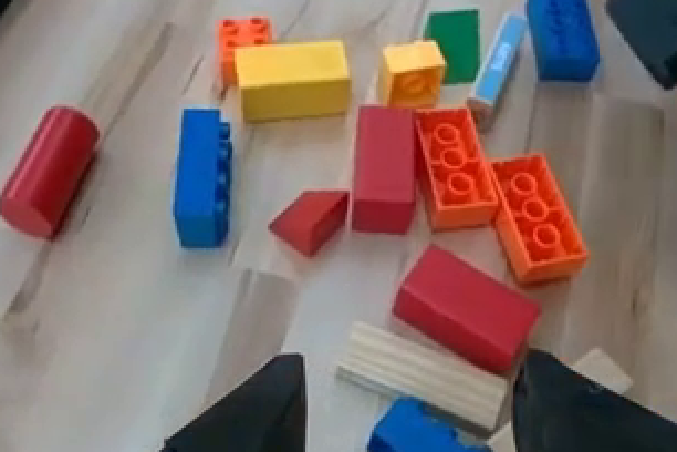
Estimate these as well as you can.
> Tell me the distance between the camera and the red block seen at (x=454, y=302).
0.330 metres
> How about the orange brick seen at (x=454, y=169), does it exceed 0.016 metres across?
yes
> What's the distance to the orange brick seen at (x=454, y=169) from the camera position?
0.374 metres
